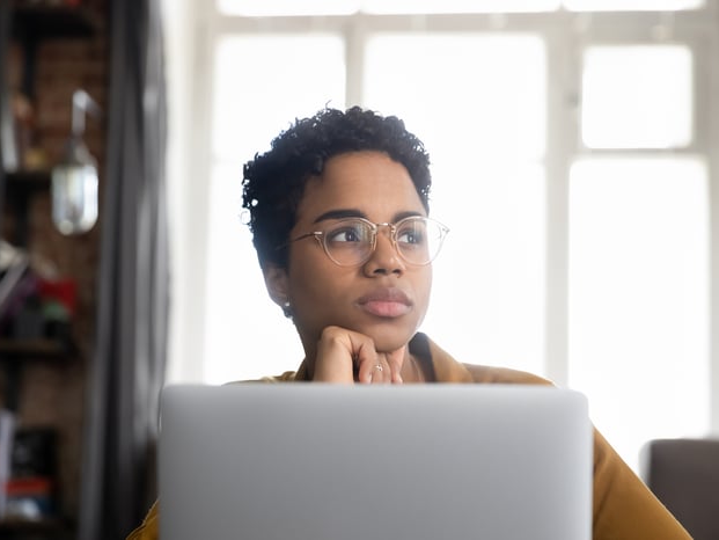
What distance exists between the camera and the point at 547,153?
13.0 ft

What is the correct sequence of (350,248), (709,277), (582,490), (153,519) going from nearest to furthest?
(582,490), (153,519), (350,248), (709,277)

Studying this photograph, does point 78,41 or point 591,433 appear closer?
point 591,433

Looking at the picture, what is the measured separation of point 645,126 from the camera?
12.9 ft

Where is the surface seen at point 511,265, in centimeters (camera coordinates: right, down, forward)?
(53, -1, 391)

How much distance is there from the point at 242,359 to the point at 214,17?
126cm

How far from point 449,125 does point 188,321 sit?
3.85 ft

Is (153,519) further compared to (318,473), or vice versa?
(153,519)

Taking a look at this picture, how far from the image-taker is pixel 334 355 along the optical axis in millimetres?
1266

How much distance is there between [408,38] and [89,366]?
5.27ft

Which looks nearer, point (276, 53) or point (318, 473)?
point (318, 473)

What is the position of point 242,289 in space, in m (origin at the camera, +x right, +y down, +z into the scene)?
(-0.42, 0.07, 3.99)

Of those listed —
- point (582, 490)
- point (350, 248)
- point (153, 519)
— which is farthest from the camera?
point (350, 248)

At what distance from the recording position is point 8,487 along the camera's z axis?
3.61 m

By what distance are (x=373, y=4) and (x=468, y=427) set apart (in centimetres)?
342

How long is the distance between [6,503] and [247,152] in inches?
57.4

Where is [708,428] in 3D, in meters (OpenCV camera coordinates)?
(1.19, 0.54, 3.81)

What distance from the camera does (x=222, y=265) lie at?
402 centimetres

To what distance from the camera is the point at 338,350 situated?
1272mm

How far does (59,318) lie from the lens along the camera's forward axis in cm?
363

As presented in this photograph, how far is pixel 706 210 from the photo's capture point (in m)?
3.88

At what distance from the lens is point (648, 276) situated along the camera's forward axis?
3.89 m

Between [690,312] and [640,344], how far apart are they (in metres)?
0.20
